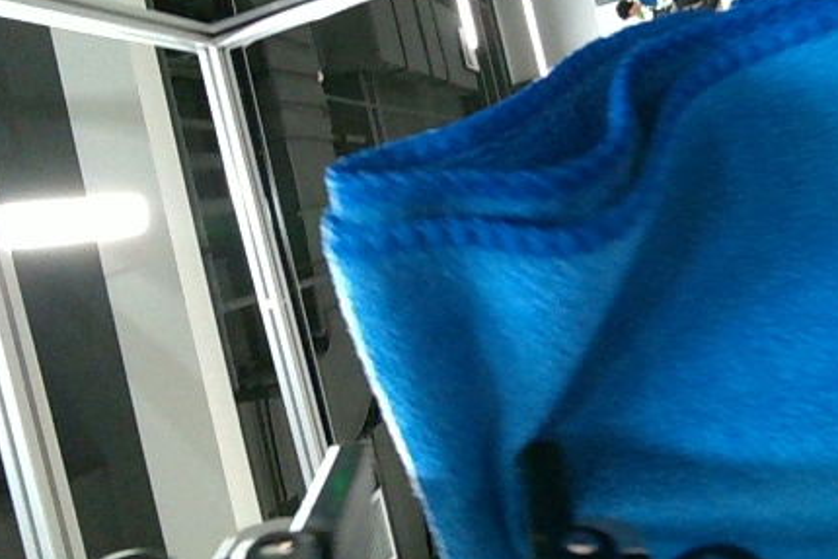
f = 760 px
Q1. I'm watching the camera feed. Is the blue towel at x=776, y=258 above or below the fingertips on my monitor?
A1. Above.

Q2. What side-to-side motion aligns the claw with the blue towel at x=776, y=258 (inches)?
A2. 2.5 inches right.

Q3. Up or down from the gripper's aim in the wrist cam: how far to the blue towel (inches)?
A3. 2.1 inches up.

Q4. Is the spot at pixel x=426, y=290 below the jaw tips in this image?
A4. No.

